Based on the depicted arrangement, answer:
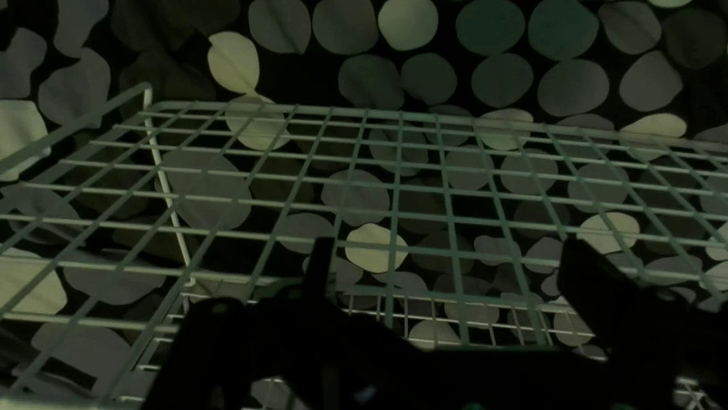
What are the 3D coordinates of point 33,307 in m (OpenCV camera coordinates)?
(-0.367, 0.111, 0.461)

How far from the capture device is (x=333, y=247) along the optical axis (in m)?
0.147

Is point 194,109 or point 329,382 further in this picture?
point 194,109

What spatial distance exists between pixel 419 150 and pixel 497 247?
0.121 metres

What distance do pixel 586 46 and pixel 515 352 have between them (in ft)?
0.863

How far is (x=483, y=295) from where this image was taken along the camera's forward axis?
0.402 meters

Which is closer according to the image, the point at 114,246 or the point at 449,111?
the point at 449,111

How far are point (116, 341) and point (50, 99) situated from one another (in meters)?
0.265

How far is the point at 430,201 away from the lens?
35.8 centimetres

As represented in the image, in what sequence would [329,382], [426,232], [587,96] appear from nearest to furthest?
[329,382] < [587,96] < [426,232]

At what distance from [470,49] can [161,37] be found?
0.251 metres

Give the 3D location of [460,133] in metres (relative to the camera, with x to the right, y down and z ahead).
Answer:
(0.067, -0.051, 0.292)

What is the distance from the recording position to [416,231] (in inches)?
14.70

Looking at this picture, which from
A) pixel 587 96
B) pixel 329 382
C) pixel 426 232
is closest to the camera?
pixel 329 382

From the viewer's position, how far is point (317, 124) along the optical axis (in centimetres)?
32.8

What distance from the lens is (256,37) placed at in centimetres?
32.8

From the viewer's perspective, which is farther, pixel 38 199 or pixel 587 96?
pixel 38 199

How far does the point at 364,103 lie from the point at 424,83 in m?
0.050

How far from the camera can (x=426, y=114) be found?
0.320 m

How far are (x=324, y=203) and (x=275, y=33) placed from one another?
14.3cm

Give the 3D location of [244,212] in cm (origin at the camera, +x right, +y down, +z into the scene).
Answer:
(-11.3, 0.6, 38.8)

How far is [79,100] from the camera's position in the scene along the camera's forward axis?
364 millimetres

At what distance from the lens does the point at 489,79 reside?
0.302 metres
